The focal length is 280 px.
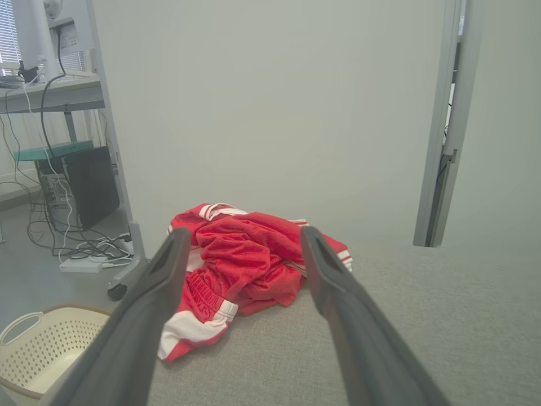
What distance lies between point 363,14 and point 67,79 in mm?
1013

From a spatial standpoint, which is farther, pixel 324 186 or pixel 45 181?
pixel 45 181

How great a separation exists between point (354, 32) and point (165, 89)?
1.797ft

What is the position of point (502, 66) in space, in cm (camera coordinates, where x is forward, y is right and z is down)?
(63.5, 51.4, -30.2)

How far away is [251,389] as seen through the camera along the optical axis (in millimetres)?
242

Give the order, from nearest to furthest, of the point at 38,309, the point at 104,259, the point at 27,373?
the point at 27,373 < the point at 38,309 < the point at 104,259

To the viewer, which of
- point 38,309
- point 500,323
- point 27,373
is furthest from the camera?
point 38,309

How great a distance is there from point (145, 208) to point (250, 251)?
0.803 meters

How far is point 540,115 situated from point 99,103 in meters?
1.401

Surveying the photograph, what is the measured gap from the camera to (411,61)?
2.198 ft

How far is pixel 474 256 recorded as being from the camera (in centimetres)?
45.9

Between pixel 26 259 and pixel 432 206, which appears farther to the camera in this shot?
pixel 26 259

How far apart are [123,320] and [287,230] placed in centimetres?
31.3

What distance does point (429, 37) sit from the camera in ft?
2.126

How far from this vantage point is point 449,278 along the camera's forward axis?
0.392 metres

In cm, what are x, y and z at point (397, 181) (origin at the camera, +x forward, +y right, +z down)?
(75.5, 33.4, -5.7)

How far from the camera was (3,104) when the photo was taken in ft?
3.616

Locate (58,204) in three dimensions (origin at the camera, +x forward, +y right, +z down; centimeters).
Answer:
(149.6, -122.7, 0.9)

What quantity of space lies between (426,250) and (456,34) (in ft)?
1.649

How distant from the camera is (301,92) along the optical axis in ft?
2.448

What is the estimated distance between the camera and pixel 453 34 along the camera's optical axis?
2.103 ft

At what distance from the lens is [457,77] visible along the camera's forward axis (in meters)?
0.668

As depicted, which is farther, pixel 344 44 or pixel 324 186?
pixel 324 186
